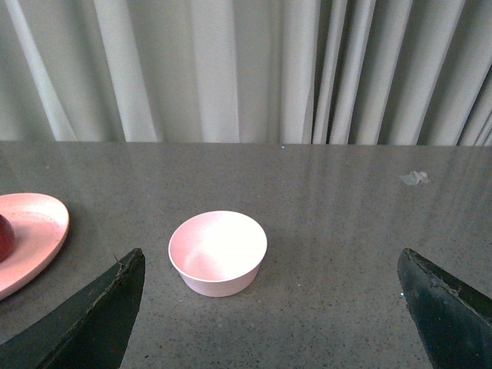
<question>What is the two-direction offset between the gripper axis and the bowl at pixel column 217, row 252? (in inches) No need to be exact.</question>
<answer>left by 2; down by 9</answer>
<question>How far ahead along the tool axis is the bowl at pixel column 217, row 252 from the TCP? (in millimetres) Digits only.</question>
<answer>243</answer>
